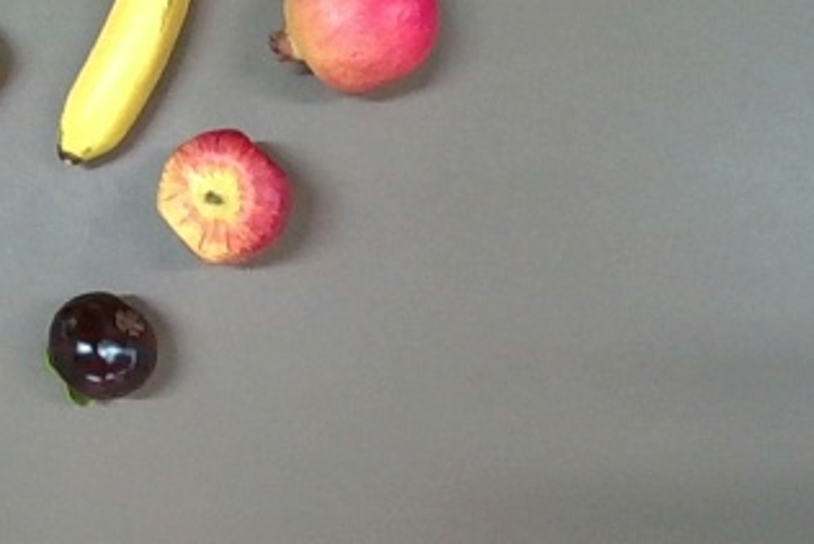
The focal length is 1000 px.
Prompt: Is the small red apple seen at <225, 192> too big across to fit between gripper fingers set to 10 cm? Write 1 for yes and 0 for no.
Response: 0

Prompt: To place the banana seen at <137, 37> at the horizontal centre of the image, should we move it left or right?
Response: Right

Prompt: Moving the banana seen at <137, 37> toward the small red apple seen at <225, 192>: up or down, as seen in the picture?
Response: Down

